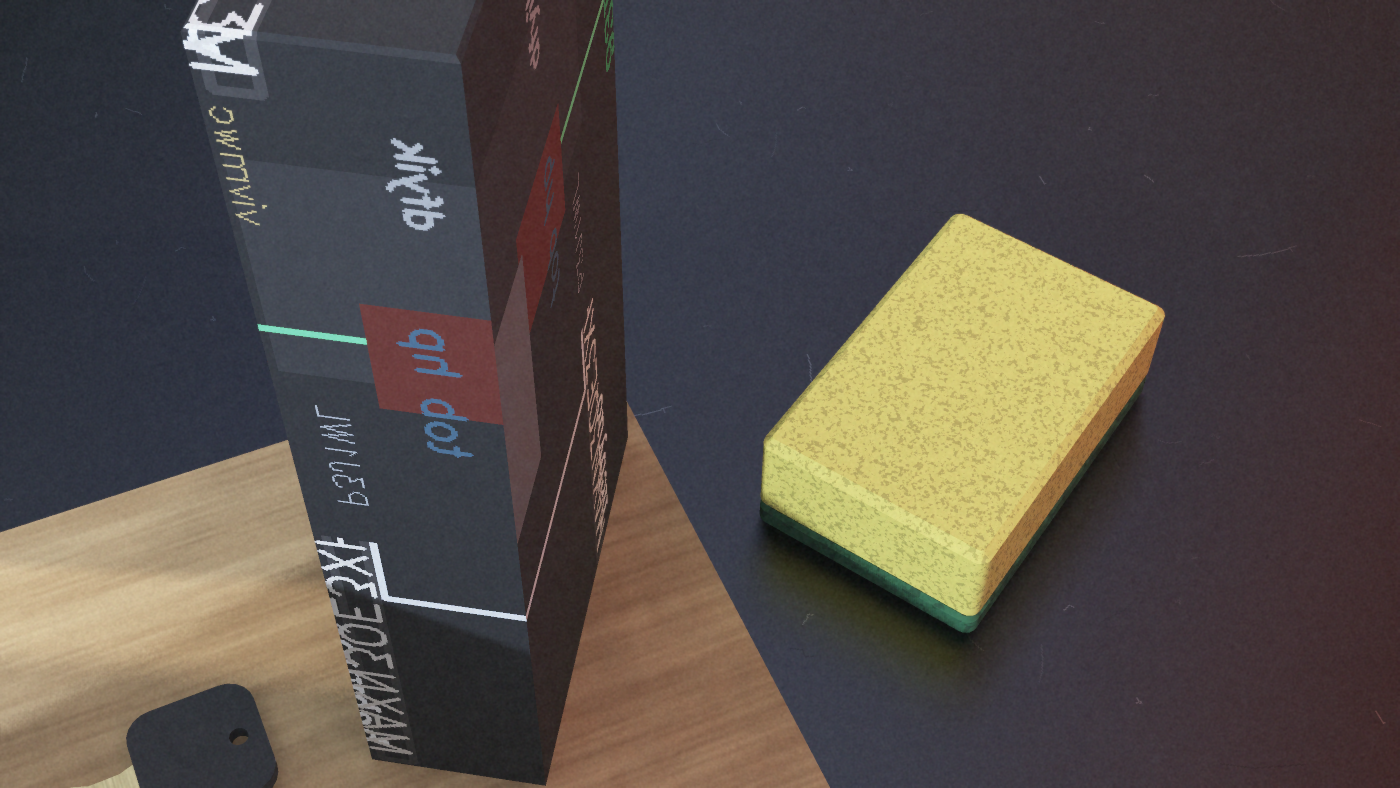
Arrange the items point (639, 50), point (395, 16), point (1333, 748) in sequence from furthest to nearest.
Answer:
point (639, 50) > point (1333, 748) > point (395, 16)

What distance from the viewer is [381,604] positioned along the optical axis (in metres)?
0.35

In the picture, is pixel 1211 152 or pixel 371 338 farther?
pixel 1211 152

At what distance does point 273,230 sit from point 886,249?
0.808 feet

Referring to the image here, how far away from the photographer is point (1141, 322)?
43.9cm

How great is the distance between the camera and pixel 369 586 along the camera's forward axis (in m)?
0.35

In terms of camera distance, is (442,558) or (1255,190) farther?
(1255,190)

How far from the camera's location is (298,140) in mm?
259

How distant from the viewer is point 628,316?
479 mm

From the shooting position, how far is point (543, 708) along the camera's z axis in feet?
1.25

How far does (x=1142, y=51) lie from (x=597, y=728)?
0.862 ft

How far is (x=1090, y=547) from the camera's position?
1.432 ft

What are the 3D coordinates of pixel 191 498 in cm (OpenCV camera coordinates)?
(-11.8, 2.4, 44.3)

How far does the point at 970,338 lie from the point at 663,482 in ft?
0.26

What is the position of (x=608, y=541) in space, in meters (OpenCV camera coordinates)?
(-0.021, 0.034, 0.436)

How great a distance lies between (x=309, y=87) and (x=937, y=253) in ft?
0.75

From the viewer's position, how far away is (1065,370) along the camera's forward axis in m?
0.43

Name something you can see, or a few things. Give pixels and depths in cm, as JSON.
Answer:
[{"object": "box", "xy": [436, 336], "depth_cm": 28.7}]
